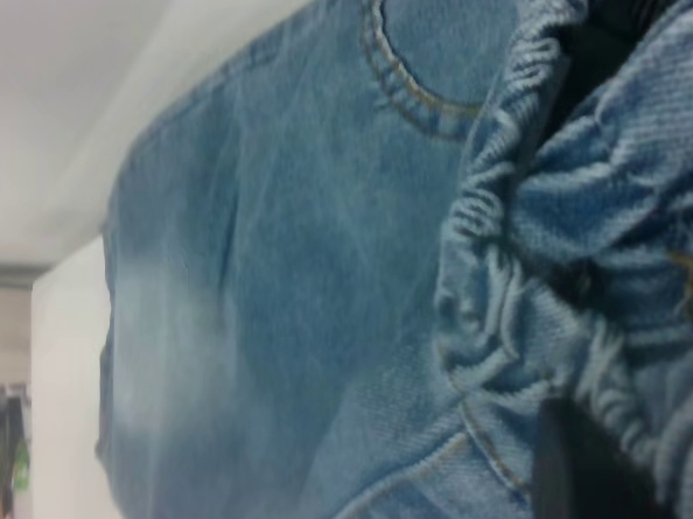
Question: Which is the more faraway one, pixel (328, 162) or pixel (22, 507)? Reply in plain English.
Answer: Comparing how far pixel (328, 162) and pixel (22, 507) are from the camera, the farther is pixel (22, 507).

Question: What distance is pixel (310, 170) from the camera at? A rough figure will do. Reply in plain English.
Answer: From the lens, pixel (310, 170) is about 28 cm away.

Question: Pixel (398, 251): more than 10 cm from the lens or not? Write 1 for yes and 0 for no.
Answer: 1

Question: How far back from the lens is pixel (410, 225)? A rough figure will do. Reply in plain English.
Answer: The camera is separated from pixel (410, 225) by 23 cm.

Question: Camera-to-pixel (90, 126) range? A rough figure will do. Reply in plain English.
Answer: Pixel (90, 126) is at a depth of 57 cm.

